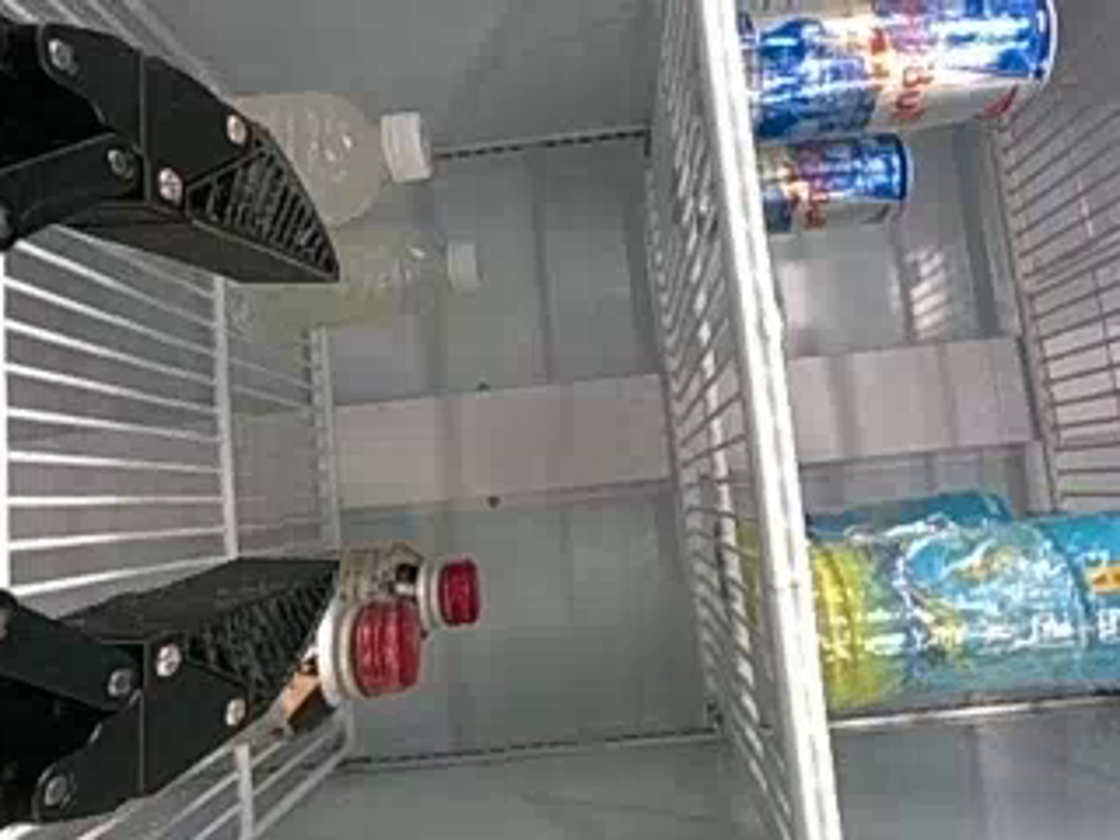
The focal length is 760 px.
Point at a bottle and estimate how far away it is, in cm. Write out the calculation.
Location: (1058, 603)
Edge pixels: (1054, 519), (1070, 682)
Apparent size = √((1070 - 1054)² + (682 - 519)²) = 164 px
Physical size ≈ 6.3 cm
Depth = focal length · physical size / apparent size = 760 · 6.3 / 164 = 29.2 cm
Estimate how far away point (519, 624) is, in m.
0.60
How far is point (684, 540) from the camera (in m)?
0.60
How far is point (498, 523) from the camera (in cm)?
61.0
